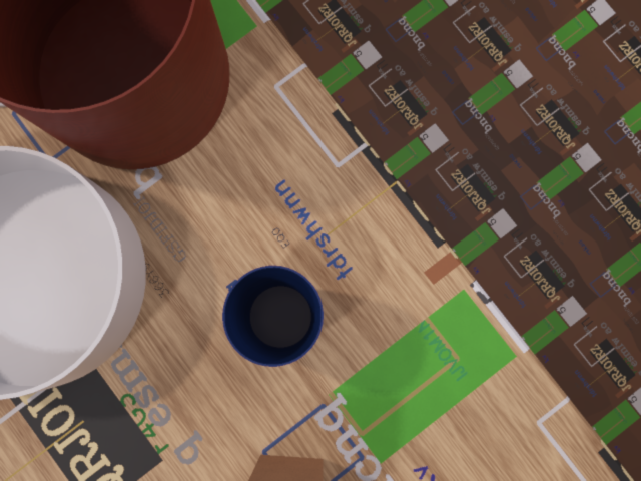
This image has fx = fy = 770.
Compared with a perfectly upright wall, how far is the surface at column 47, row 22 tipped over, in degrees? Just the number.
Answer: 1
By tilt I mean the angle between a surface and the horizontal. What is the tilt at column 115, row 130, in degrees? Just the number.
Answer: 89
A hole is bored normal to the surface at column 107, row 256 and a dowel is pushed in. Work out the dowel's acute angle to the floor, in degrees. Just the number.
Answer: 90
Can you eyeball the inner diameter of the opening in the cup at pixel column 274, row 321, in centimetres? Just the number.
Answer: 5.2
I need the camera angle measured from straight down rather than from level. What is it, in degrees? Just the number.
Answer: 6
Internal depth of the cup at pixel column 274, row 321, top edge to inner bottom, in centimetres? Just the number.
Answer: 7.5
